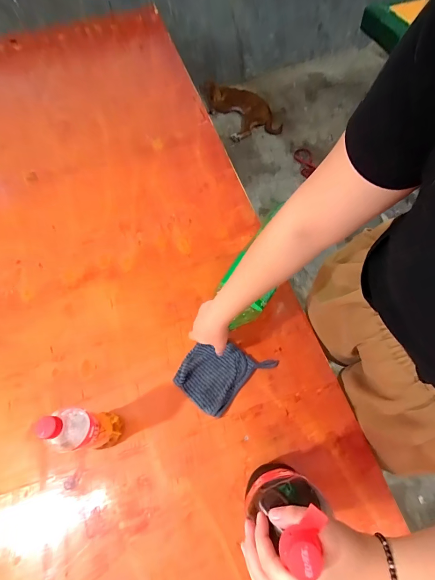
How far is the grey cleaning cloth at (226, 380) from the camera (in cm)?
63.6
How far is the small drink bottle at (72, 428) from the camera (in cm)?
52.8
